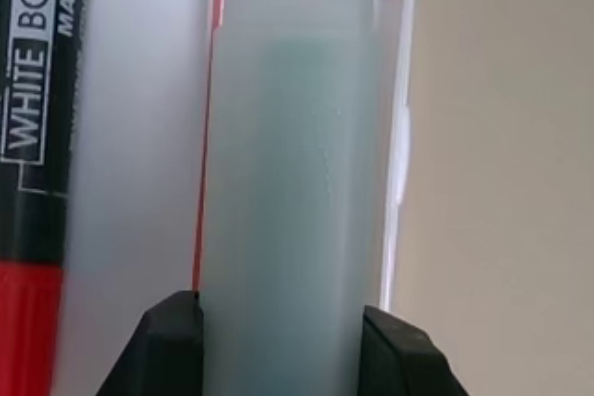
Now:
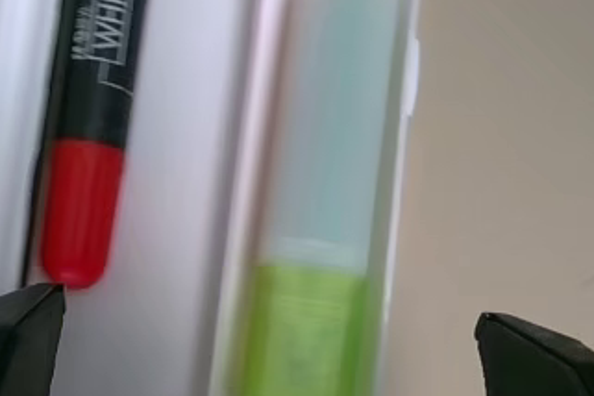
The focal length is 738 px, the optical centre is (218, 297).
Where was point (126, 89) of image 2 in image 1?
[55, 192]
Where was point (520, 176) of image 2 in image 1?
[540, 261]
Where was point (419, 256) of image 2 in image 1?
hidden
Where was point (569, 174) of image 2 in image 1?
out of view
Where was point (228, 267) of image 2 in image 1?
hidden
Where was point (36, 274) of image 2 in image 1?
out of view
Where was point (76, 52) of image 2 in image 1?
out of view
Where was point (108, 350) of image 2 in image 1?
out of view
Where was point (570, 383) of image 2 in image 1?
on the gripper
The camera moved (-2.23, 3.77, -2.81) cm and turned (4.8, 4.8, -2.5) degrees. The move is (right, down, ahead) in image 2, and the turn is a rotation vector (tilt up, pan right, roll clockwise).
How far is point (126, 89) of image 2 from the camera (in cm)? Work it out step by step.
Same point in image 1: (55, 192)
Lens distortion: small
Corrected for the turn = (55, 192) rotated by (-4.8, -4.8, 2.5) degrees = (-6, 244)
Disparity in y = 244 - 89 = 155 px
Pixels from centre = 244 - 297 = -53 px
Depth = (focal length * move down - pixels from centre * move ahead) / disparity = (738 * 3.77 - (-53) * (-2.81)) / 155 = (2782.26 - 148.93) / 155 = 2633.33 / 155 = 17.0 cm
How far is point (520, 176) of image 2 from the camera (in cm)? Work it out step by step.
Same point in image 1: (540, 261)
Lens distortion: small
Corrected for the turn = (540, 261) rotated by (-4.8, -4.8, 2.5) degrees = (469, 335)
Disparity in y = 335 - 176 = 159 px
Pixels from centre = 335 - 297 = 38 px
Depth = (focal length * move down - pixels from centre * move ahead) / disparity = (738 * 3.77 - 38 * (-2.81)) / 159 = (2782.26 - (-106.78)) / 159 = 2889.04 / 159 = 18.2 cm
